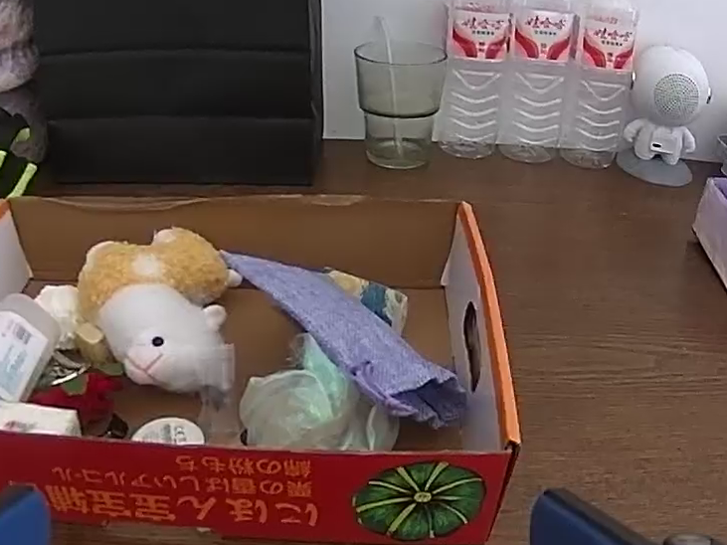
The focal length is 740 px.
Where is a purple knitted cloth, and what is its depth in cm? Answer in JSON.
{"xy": [408, 384], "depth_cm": 34.7}
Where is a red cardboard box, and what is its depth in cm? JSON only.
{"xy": [425, 250], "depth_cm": 50.0}
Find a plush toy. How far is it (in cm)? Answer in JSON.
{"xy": [142, 307], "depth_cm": 41.9}
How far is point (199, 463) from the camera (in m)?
0.315
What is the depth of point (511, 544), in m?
0.343
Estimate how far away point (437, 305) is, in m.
0.503
